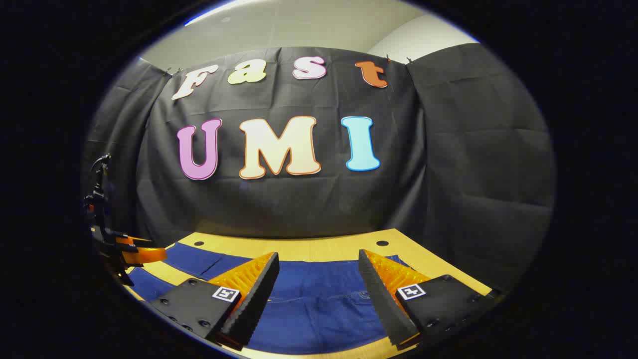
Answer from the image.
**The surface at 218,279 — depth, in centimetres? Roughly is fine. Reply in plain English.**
The z-distance from the camera to the surface at 218,279 is 8 centimetres.

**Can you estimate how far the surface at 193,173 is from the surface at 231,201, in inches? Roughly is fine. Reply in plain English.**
Going straight from the surface at 231,201 to the surface at 193,173 covers 10 inches.

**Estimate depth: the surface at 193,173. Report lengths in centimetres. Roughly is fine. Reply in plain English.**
The range from the camera to the surface at 193,173 is 56 centimetres.

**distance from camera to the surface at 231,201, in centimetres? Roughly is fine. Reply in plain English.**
The distance between the lens and the surface at 231,201 is 62 centimetres.

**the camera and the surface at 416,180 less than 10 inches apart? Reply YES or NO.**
NO.

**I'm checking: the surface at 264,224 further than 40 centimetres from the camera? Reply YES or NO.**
YES.

